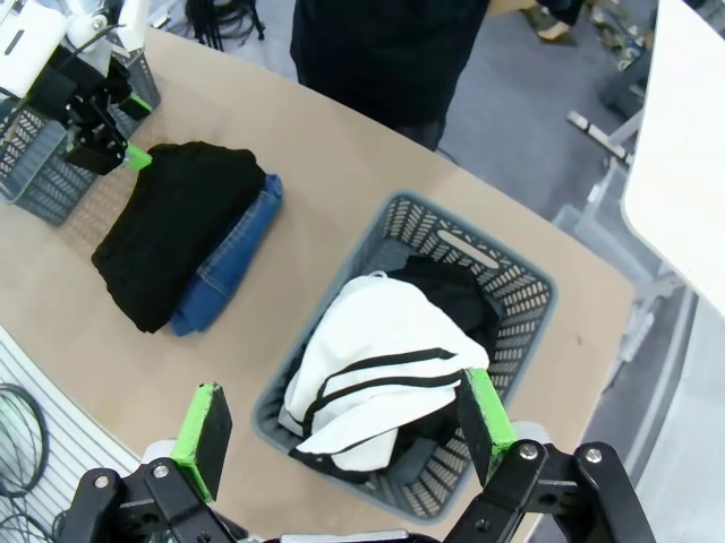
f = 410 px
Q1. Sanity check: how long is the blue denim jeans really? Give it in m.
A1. ~0.236m.

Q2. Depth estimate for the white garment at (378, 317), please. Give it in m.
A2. ~0.398m.

